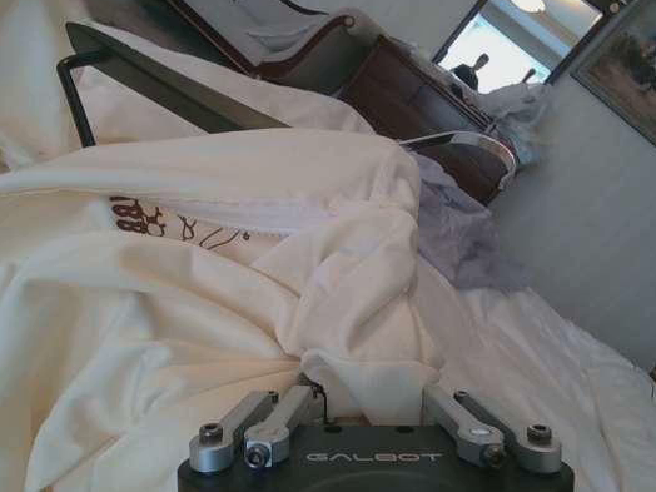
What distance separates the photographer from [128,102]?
623 mm

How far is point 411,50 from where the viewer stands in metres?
2.962

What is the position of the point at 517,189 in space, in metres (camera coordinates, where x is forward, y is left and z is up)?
(3.114, -1.199, 0.354)

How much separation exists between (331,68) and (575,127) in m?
1.522

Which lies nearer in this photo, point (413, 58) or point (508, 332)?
point (508, 332)

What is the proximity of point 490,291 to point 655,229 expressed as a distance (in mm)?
2394

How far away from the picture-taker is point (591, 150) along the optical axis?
2931 millimetres

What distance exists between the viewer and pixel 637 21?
108.34 inches

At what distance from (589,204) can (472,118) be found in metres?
0.934

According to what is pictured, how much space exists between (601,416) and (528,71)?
2.601m

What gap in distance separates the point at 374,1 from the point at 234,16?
0.926 m

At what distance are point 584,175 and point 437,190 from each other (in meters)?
2.284

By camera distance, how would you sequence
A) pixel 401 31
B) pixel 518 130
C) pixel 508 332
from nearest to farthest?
pixel 508 332
pixel 518 130
pixel 401 31

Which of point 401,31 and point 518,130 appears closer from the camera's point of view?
point 518,130

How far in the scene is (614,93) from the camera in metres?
2.840

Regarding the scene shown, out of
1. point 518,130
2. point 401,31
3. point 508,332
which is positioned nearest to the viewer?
point 508,332

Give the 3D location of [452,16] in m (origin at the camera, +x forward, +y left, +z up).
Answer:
(3.129, -0.780, 1.433)

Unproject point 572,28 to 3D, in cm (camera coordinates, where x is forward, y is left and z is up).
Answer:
(285.6, -140.7, 125.2)

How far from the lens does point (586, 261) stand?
3.016 meters

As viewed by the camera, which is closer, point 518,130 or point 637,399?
point 637,399

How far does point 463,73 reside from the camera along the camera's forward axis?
10.202ft

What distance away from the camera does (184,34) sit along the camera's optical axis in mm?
3531

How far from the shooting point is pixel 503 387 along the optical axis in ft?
2.241
